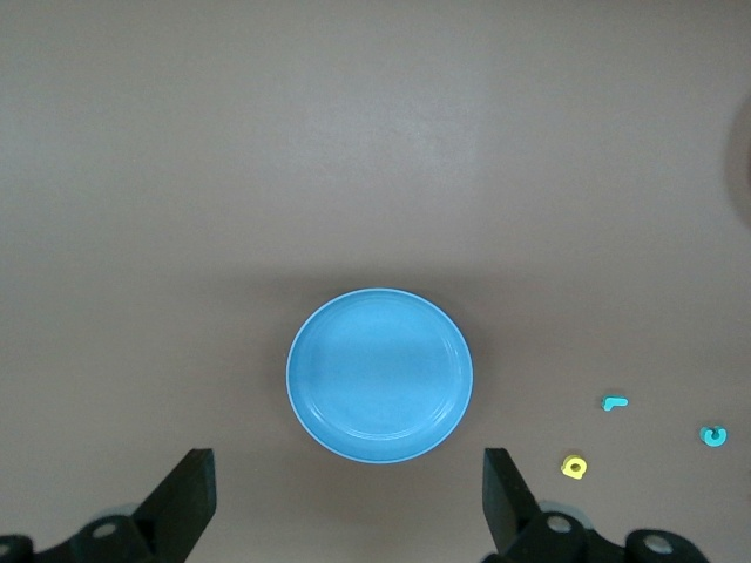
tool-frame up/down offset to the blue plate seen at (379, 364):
Down by 0.052m
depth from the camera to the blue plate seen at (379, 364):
0.501m
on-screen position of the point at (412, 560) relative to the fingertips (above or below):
Below
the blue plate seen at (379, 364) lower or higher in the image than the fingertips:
Higher
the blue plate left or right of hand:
Right
